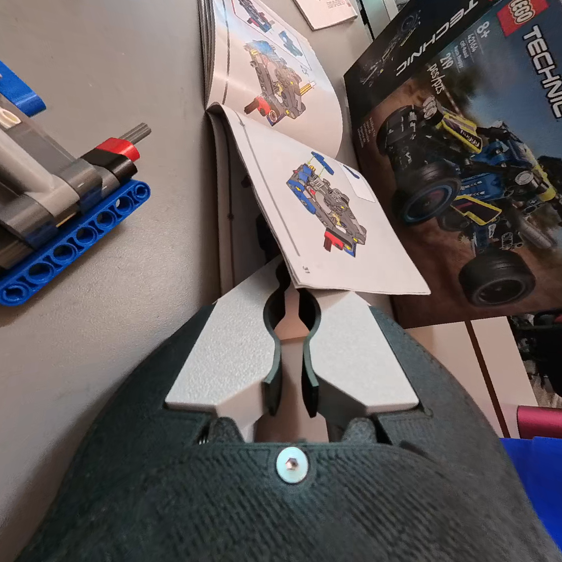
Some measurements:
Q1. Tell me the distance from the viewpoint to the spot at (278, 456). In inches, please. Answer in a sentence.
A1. Measured from the camera, the spot at (278, 456) is 2.0 inches away.

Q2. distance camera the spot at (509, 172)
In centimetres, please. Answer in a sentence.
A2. The z-distance from the camera to the spot at (509, 172) is 15.6 centimetres.

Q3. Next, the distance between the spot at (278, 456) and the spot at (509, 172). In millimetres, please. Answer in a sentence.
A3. The direct distance between the spot at (278, 456) and the spot at (509, 172) works out to 200 millimetres.

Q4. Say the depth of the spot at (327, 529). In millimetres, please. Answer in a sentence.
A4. In this image, the depth of the spot at (327, 529) is roughly 42 millimetres.

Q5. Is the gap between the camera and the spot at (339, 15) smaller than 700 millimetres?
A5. Yes.

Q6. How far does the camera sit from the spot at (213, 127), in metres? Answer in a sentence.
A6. Looking through the camera, the spot at (213, 127) is about 0.156 metres away.

